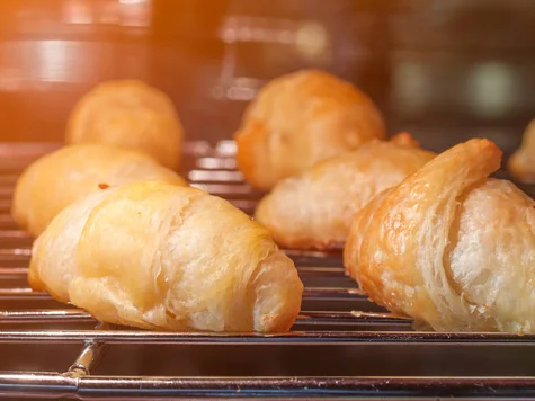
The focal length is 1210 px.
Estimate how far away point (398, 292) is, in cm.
41.7
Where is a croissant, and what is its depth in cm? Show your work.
Location: (167, 263)
Endpoints: (38, 240), (302, 285)
Size in the image = sqrt((302 - 38)^2 + (285 - 240)^2) = 268 px
Physical size ≈ 9.0 cm
Distance from the camera = focal length * physical size / size in the image = 1210 * 9.0 / 268 = 40.6 cm
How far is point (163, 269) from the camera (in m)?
0.403
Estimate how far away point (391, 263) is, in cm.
41.7
